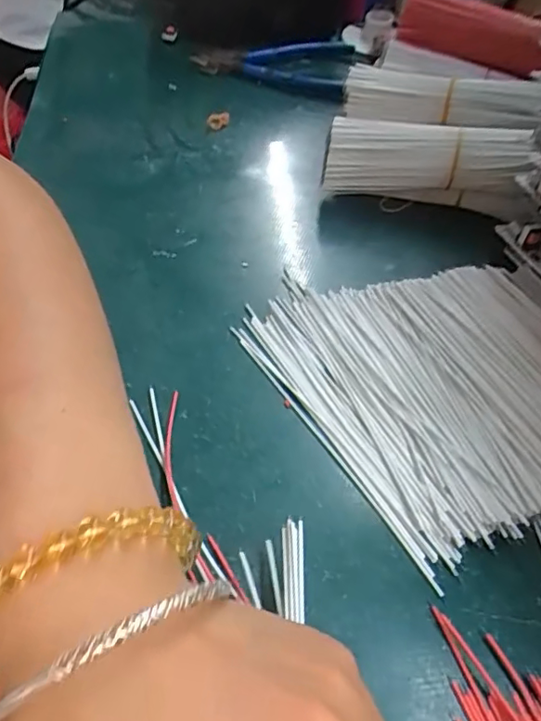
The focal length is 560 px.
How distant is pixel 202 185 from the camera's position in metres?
0.373

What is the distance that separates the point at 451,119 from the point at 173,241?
17.2 cm

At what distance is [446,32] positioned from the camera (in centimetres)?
34.3

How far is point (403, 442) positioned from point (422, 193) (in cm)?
17.8

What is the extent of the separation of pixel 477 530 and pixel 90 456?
0.451 feet

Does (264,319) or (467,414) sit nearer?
(467,414)

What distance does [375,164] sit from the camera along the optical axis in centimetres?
33.0

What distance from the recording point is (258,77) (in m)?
0.475

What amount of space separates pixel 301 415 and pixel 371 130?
0.189m

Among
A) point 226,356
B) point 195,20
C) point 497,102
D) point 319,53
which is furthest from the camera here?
point 195,20

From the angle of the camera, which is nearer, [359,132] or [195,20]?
[359,132]

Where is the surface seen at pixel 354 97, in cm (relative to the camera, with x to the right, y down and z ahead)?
(5.0, -15.6, 33.9)

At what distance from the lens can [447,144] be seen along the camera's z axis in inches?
12.42

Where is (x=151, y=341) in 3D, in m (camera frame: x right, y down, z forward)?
(-0.058, -0.009, 0.275)

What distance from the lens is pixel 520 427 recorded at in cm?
22.8

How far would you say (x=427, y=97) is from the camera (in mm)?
324

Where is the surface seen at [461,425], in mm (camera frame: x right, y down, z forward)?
(78, 27, 228)

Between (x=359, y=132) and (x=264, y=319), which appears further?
(x=359, y=132)

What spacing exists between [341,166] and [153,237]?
118 mm

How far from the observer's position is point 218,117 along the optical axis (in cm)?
44.5

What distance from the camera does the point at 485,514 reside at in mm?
204

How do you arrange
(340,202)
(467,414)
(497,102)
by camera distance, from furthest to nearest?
(340,202), (497,102), (467,414)

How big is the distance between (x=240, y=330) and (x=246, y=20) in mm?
462
